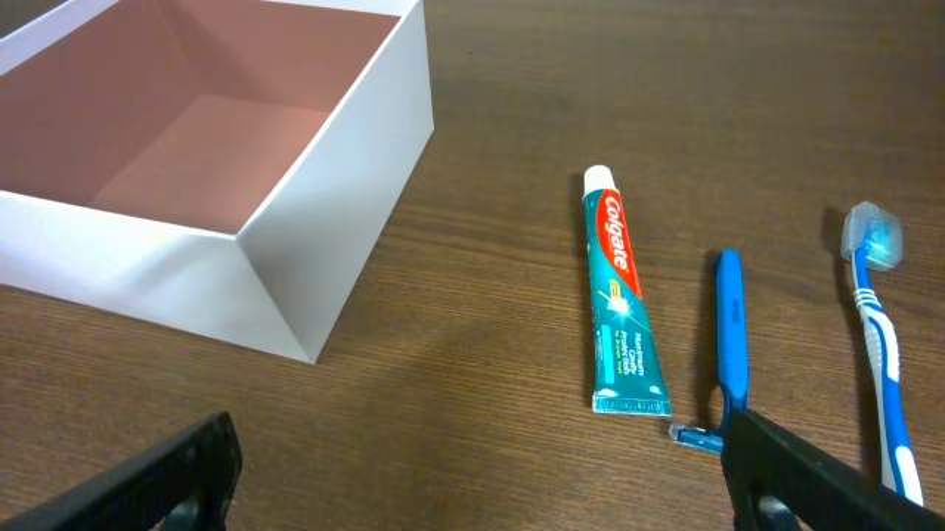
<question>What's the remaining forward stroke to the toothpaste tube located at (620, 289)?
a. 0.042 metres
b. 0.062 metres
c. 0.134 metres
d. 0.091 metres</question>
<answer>c</answer>
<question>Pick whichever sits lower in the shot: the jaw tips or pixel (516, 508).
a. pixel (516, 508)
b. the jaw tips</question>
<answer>a</answer>
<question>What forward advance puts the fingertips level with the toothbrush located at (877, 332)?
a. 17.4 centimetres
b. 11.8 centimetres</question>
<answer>b</answer>
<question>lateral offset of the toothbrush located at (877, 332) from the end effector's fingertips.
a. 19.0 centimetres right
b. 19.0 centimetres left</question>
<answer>a</answer>
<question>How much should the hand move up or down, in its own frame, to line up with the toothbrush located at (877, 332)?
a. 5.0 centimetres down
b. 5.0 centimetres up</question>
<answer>a</answer>
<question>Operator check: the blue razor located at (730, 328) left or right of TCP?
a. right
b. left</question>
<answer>a</answer>
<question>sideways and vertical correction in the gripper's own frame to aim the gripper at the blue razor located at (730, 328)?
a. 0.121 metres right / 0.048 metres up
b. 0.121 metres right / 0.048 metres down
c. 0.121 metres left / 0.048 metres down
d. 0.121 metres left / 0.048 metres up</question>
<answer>b</answer>
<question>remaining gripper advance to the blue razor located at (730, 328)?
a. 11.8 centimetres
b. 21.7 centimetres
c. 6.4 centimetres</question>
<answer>a</answer>
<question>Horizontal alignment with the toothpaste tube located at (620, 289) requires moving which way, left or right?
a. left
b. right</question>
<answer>b</answer>
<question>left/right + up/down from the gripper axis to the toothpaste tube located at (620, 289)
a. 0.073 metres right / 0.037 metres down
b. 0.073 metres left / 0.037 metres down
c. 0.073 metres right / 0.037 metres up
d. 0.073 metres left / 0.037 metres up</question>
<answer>a</answer>
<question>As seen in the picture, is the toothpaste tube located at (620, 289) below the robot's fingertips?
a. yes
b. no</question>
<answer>b</answer>
